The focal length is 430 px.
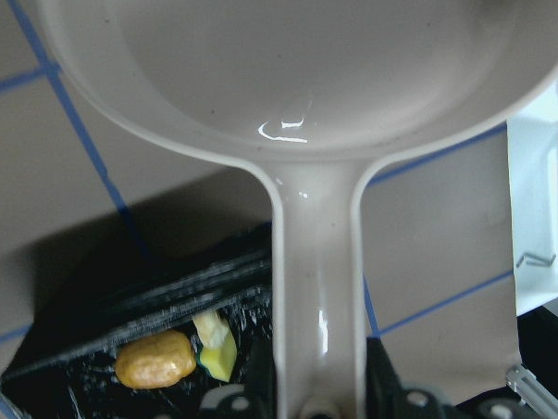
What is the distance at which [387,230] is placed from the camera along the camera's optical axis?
566mm

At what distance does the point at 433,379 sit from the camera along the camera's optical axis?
700mm

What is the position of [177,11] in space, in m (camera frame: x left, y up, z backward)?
(0.046, 0.090, -0.196)

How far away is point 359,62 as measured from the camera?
0.194 m

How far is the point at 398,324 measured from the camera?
0.634 m

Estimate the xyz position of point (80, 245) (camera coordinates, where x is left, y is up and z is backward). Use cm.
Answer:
(21.4, -3.9, -46.8)

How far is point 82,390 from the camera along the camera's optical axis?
0.511 m

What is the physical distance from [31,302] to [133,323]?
0.154 meters

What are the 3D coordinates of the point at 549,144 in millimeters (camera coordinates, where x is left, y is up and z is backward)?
(-382, 92, -601)

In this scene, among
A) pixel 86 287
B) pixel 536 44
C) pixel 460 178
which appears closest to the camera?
pixel 536 44

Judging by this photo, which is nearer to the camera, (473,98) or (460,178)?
(473,98)

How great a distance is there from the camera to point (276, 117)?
0.200 m

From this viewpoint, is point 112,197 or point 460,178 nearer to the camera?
point 112,197

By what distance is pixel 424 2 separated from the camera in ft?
0.624

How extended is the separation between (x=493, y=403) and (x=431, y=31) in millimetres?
156

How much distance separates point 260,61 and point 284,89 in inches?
0.66

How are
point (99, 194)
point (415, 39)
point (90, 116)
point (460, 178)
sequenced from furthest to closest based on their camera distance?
1. point (460, 178)
2. point (99, 194)
3. point (90, 116)
4. point (415, 39)

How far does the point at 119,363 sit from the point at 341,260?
1.422ft

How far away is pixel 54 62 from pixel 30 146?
0.085 meters

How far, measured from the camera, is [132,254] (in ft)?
1.596

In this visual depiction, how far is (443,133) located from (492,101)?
29 mm

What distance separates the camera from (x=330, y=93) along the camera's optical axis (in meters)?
0.197

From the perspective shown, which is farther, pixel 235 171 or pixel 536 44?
pixel 235 171
